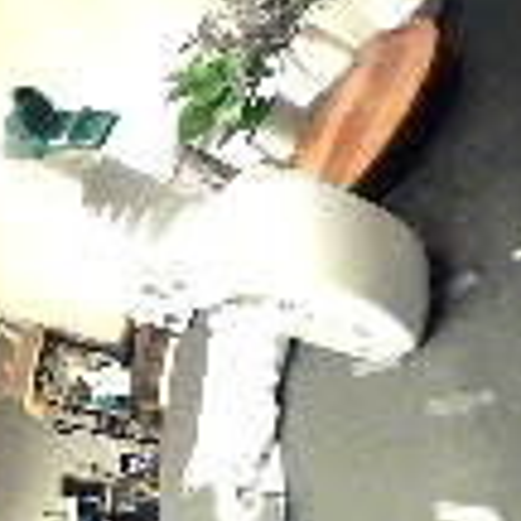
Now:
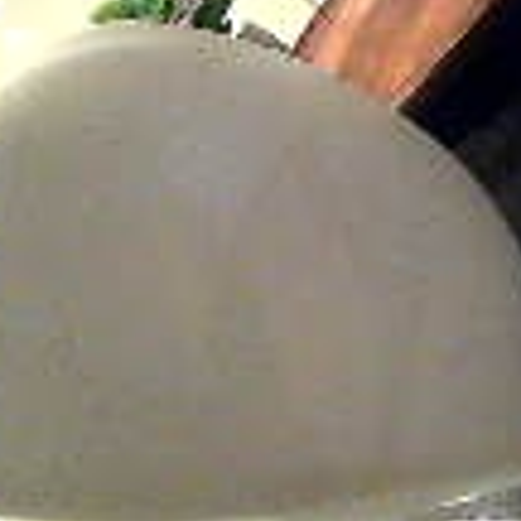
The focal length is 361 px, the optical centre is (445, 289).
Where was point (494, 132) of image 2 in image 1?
[396, 193]
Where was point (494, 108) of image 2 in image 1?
[398, 180]
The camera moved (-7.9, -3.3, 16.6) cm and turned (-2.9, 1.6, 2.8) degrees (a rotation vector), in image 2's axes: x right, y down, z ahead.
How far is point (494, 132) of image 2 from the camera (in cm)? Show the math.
In image 1: (396, 193)
Lens distortion: too large to triangulate
Estimated depth ~ 14.6 cm
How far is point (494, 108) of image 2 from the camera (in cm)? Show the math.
In image 1: (398, 180)
Lens distortion: too large to triangulate
Estimated depth ~ 15.0 cm
